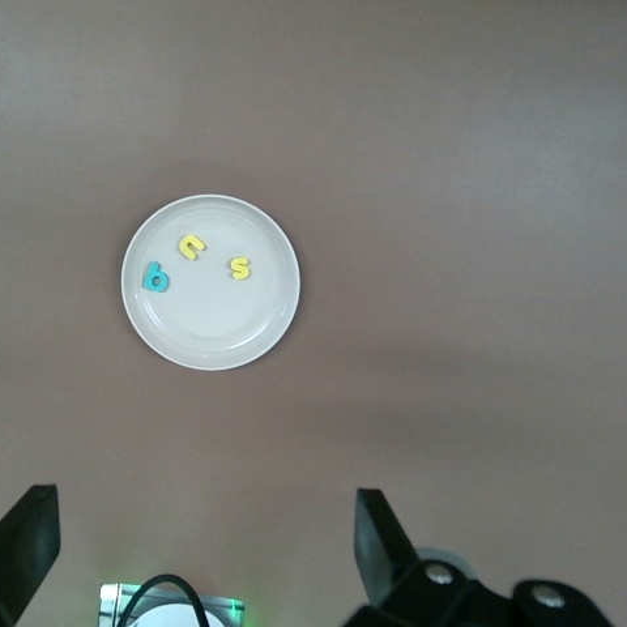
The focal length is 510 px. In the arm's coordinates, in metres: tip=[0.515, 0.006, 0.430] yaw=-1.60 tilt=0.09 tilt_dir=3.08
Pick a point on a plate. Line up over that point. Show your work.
Plate: pixel (210, 268)
Spot straight below the gripper: (232, 289)
Gap right in the picture ≈ -0.025 m
Gap up in the picture ≈ 0.025 m
Picture right, in the arm's axes = (cos(yaw), sin(yaw)) = (cos(-1.60), sin(-1.60)) = (-0.029, -1.000)
Picture up, in the arm's axes = (-sin(yaw), cos(yaw)) = (1.000, -0.029)
Move = gap right × picture right + gap up × picture up = -0.025 × (-0.029, -1.000) + 0.025 × (1.000, -0.029) = (0.026, 0.024) m
Goal = tip + move = (0.515, 0.006) + (0.026, 0.024) = (0.541, 0.030) m
Distance to move = √(0.026² + 0.024²) = 0.035 m
Already lined up (within 0.02 m)? 0.035 ≥ 0.02, so no
